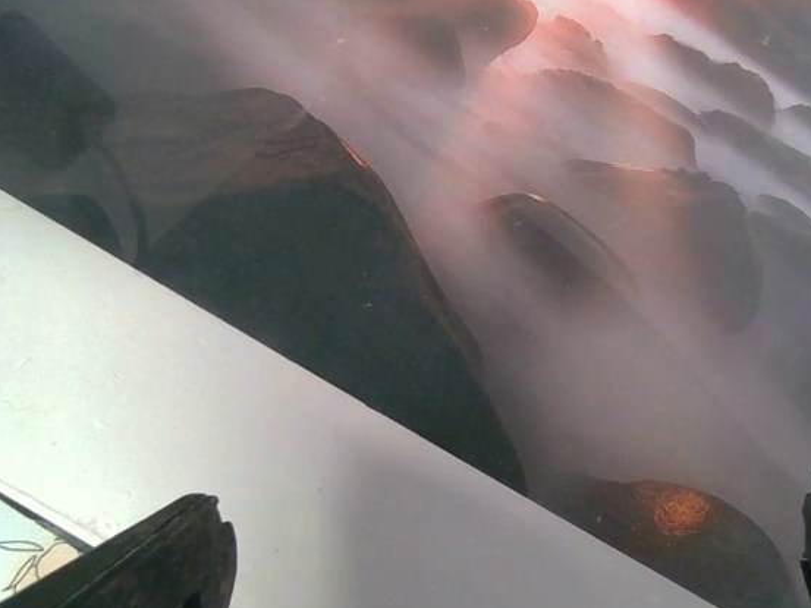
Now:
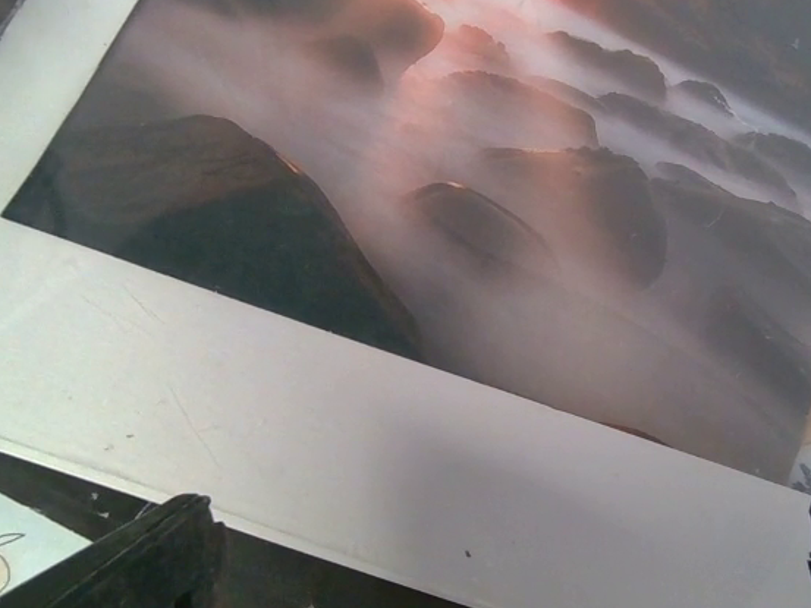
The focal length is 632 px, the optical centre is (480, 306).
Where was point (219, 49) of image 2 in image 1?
[287, 21]
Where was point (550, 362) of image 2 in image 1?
[626, 411]
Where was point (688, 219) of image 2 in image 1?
[791, 261]
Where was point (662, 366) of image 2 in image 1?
[750, 427]
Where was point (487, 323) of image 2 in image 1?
[559, 359]
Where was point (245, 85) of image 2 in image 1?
[312, 64]
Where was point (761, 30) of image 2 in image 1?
out of view
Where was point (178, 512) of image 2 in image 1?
on the gripper
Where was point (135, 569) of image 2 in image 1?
on the gripper
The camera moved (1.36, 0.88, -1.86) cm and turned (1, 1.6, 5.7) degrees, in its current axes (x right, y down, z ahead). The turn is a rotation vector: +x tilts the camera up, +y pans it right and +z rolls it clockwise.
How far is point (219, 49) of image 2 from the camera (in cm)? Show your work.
Same point in image 1: (287, 21)
Lens distortion: small
With the camera's turn undone = (287, 21) rotated by (-1, -1.6, -5.7) degrees = (242, 53)
Disparity in x = 242 - 219 = 23 px
Pixels from centre = 242 - 480 = -238 px
Depth = (focal length * move right - pixels from centre * move ahead) / disparity = (632 * 1.36 - (-238) * (-1.86)) / 23 = (859.52 - 442.68) / 23 = 416.84 / 23 = 18.1 cm
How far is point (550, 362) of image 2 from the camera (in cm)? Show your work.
Same point in image 1: (626, 411)
Lens distortion: small
With the camera's turn undone = (626, 411) rotated by (-1, -1.6, -5.7) degrees = (618, 408)
Disparity in x = 618 - 550 = 68 px
Pixels from centre = 618 - 480 = 138 px
Depth = (focal length * move right - pixels from centre * move ahead) / disparity = (632 * 1.36 - 138 * (-1.86)) / 68 = (859.52 - (-256.68)) / 68 = 1116.2 / 68 = 16.4 cm
